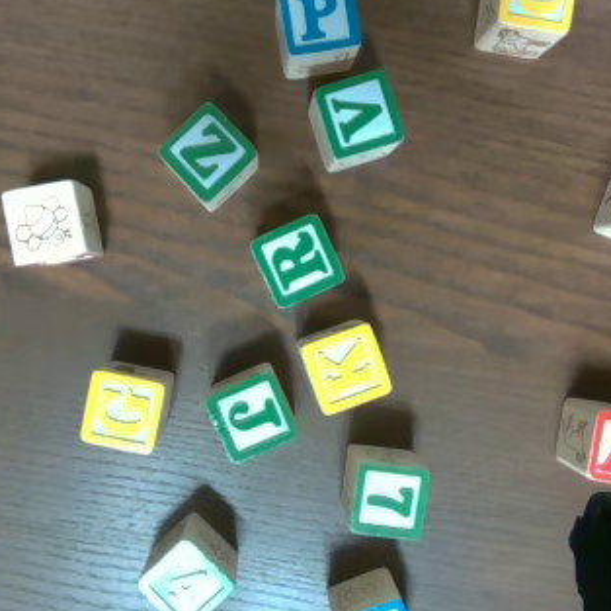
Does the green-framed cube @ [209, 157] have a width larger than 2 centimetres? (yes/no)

yes

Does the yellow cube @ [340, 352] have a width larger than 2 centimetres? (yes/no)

yes

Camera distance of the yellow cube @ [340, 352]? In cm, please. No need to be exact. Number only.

26

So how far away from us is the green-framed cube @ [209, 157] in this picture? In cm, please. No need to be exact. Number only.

25

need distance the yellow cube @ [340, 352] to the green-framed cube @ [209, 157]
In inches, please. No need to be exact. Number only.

4

